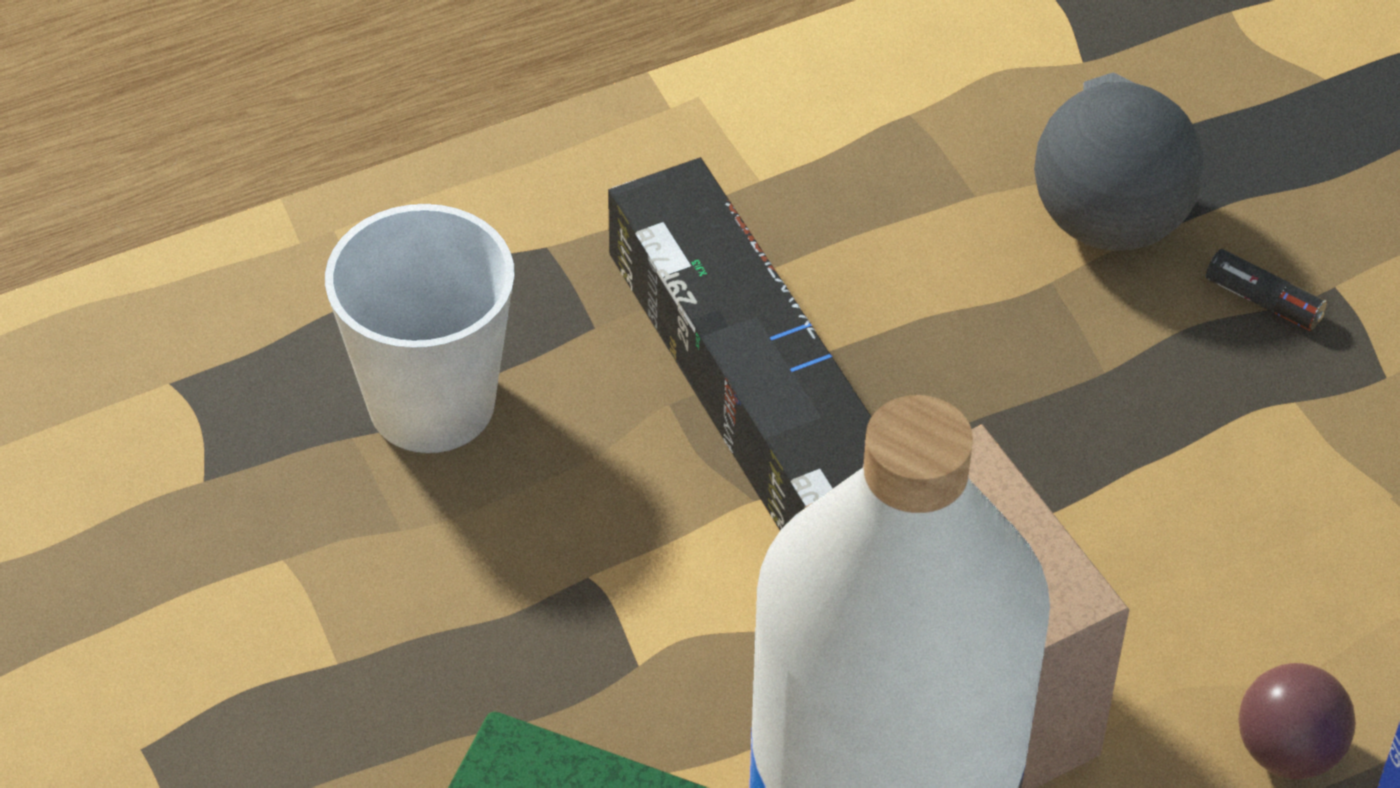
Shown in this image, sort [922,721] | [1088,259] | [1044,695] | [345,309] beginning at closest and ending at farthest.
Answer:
[922,721] < [1044,695] < [345,309] < [1088,259]

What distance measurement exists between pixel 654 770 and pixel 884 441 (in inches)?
11.74

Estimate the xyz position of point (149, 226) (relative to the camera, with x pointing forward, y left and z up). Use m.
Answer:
(2.259, 0.394, 0.120)

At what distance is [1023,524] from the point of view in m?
1.133

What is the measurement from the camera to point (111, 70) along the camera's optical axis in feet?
7.731

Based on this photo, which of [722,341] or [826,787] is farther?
[722,341]

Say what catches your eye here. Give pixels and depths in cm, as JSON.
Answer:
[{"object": "bottle", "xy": [899, 624], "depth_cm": 90.7}, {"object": "cup", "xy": [420, 299], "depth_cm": 127.9}]

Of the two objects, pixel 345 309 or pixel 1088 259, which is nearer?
pixel 345 309

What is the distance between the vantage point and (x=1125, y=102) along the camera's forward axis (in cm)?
130.1

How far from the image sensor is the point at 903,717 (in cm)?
91.9

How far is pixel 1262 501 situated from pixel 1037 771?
0.168 m

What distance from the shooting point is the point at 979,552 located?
2.980ft

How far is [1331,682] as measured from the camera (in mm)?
1160

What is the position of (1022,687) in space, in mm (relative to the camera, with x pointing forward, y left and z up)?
(937, -96, -87)

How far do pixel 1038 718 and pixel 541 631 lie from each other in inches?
8.00

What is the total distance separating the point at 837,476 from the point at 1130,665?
5.27 inches

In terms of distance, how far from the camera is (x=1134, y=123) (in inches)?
50.97

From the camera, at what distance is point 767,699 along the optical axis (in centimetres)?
95.9
